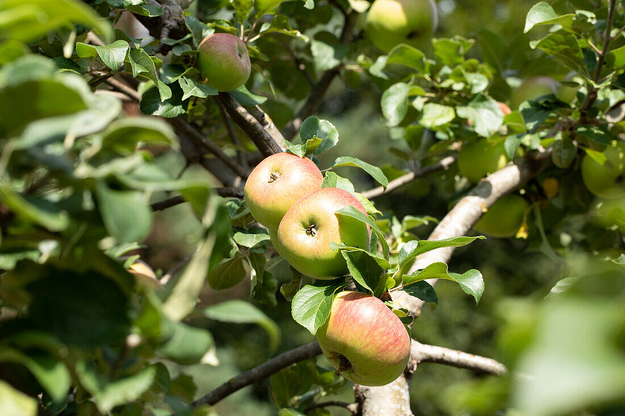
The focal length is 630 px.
What depth does the camera see the apple leaf located at (430,246) at in millimeters? Return JSON.
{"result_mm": 501}
Estimate the camera's range to the cluster of apple. [millimeters] Return JSON.
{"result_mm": 495}
If I'm looking through this camera, how far away is point (78,232) in millimeters? Return JSON.
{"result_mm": 337}
depth check: point (212,59) beyond point (383,290)? Return JSON.
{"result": true}
Let me know the depth of point (316,236). [millimeters] Return JSON.
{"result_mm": 493}
How far apart are the cluster of apple located at (313,257) and the apple leaf located at (430,246) in real space, point to point in millimeters? Return JSON.
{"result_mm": 93}
How far apart, point to point, are point (78,232) and point (316,236) in millimeters? Return JSON.
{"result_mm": 202}
